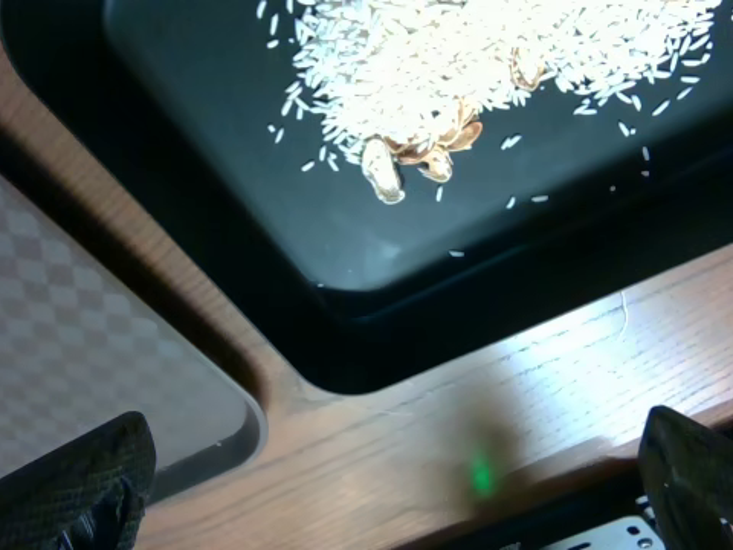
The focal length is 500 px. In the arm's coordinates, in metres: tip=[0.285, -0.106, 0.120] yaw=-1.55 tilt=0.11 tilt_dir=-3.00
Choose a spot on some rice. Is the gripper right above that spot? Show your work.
Rice: at (515, 61)
Where the gripper would land: (383, 197)
Offset right in the image ≈ 0.047 m
Offset up in the image ≈ 0.053 m
Image right, in the arm's axes = (cos(yaw), sin(yaw)) = (cos(-1.55), sin(-1.55)) = (0.021, -1.000)
Image up, in the arm's axes = (-sin(yaw), cos(yaw)) = (1.000, 0.021)
Move = offset right × image right + offset up × image up = 0.047 × (0.021, -1.000) + 0.053 × (1.000, 0.021) = (0.054, -0.046) m
Goal = tip + move = (0.285, -0.106) + (0.054, -0.046) = (0.339, -0.152) m
Length of the move = √(0.054² + (-0.046)²) = 0.071 m
Lined up (within 0.02 m)? 0.071 ≥ 0.02, so no
